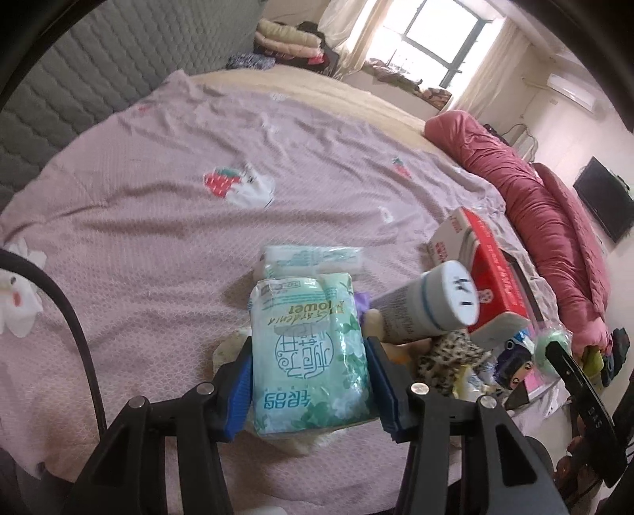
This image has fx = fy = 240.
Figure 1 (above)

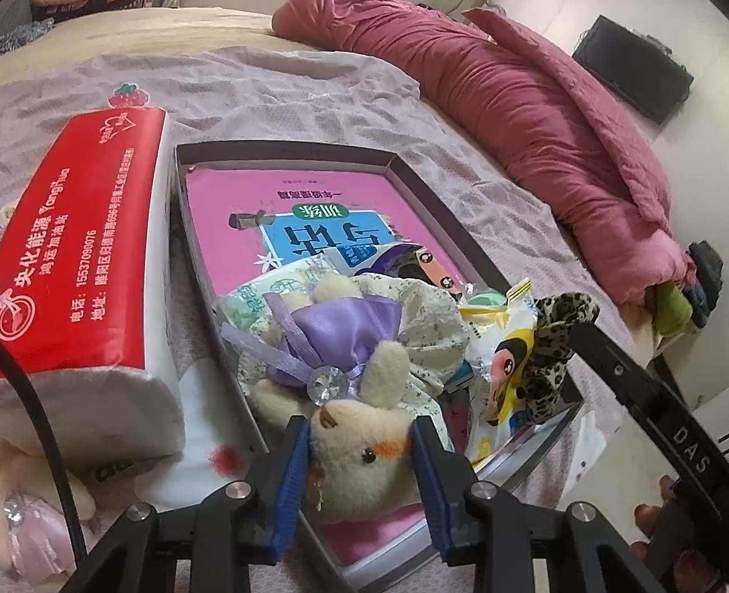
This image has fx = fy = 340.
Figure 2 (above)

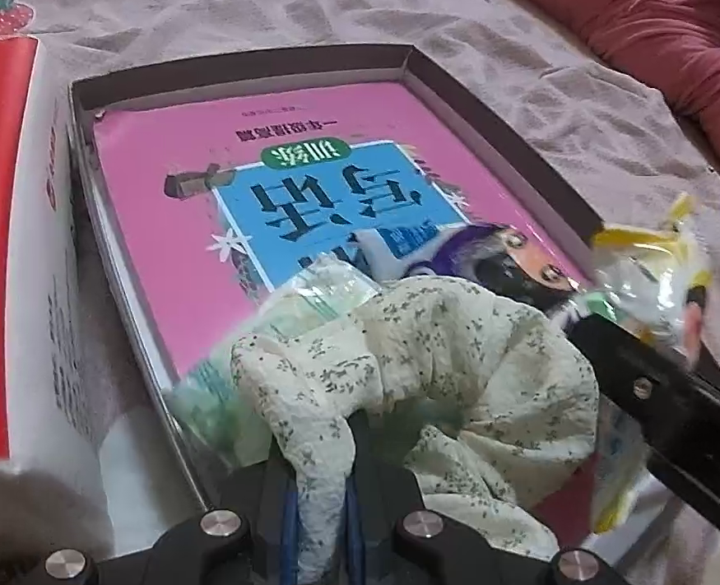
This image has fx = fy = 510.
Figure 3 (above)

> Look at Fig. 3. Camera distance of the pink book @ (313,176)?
24.8 centimetres
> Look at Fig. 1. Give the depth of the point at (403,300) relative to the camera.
16.8 centimetres
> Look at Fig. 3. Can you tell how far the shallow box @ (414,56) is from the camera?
31.6 centimetres
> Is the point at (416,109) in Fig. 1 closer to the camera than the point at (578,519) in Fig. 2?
no
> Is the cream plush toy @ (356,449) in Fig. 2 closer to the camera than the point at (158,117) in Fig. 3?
yes
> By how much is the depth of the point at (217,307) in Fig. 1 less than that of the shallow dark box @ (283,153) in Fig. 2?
10.8 centimetres
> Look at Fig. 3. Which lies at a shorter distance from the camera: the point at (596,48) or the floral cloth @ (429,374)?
the floral cloth @ (429,374)
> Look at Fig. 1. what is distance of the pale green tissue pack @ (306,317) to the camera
10.4 centimetres
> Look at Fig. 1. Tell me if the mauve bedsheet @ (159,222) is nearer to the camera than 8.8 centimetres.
no
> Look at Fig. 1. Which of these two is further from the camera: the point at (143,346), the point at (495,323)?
the point at (495,323)
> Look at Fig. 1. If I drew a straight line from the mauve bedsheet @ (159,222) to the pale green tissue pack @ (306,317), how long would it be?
17.3 centimetres
